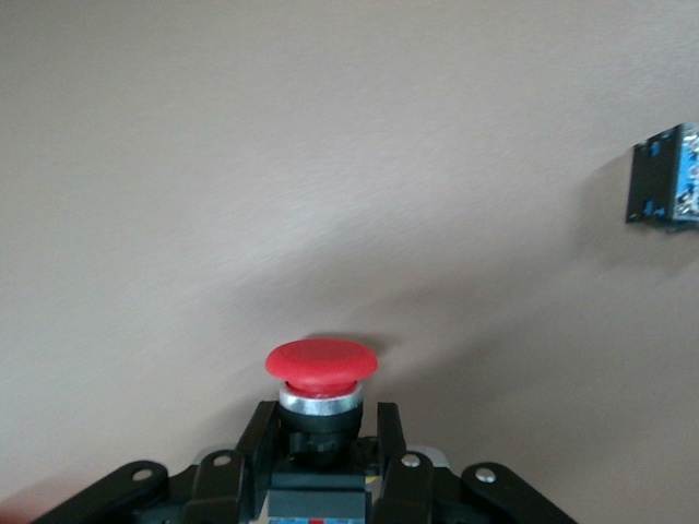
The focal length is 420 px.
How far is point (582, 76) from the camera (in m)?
0.166
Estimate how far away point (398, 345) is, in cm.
17.6
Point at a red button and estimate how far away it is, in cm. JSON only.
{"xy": [317, 366], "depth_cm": 13.8}
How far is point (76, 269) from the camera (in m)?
0.181
